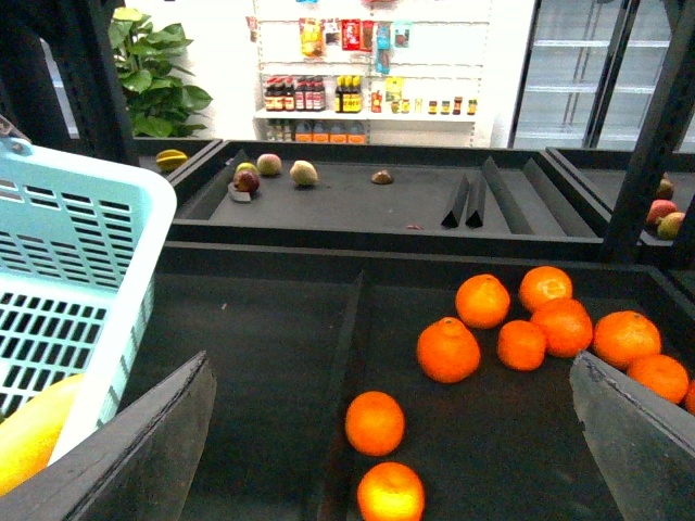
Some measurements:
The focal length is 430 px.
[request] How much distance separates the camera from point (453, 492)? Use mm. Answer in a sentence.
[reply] The estimated depth of point (453, 492) from the camera is 527 millimeters.
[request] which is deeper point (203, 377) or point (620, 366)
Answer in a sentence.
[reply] In terms of distance to the camera, between point (203, 377) and point (620, 366) the larger belongs to point (620, 366).
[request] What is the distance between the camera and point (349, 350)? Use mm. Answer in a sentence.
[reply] The camera's distance to point (349, 350) comes out to 663 millimeters.
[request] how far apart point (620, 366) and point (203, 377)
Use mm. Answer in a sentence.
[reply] Between point (620, 366) and point (203, 377), the distance is 737 millimeters.
